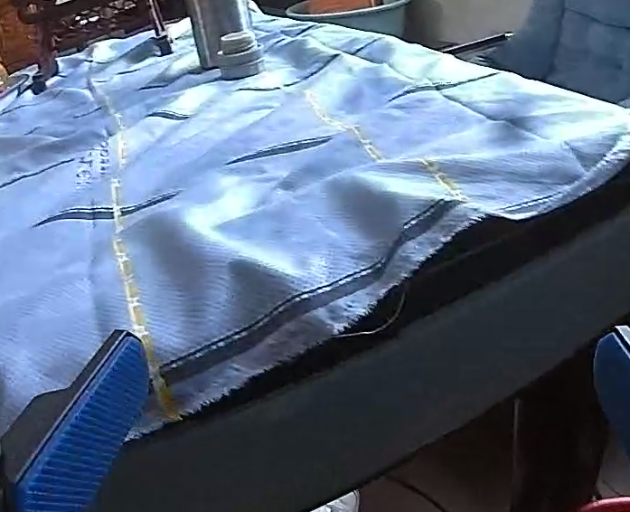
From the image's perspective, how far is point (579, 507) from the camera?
454 mm

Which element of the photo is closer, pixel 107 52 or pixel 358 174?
pixel 358 174

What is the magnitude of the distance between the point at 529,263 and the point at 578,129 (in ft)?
0.279

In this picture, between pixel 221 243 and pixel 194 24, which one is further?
pixel 194 24

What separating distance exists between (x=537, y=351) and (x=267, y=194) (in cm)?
17.3

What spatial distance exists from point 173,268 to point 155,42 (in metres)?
0.739

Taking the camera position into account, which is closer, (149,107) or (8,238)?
(8,238)

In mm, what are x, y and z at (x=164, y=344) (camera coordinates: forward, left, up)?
(199, 55, -33)

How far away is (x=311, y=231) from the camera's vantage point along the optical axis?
24.1 centimetres

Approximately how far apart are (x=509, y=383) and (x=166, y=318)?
19.1cm

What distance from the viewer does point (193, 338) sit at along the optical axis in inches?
7.85

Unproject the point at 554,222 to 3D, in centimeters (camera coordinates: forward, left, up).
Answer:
(25.1, -11.5, 1.4)

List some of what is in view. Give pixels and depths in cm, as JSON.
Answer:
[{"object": "blue padded chair", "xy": [606, 24], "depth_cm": 88.3}]

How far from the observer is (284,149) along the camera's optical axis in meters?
0.351

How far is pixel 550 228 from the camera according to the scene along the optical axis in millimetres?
252

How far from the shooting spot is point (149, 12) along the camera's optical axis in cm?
76.9

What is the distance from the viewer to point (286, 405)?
21.7 centimetres

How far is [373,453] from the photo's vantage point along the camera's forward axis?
26.3cm
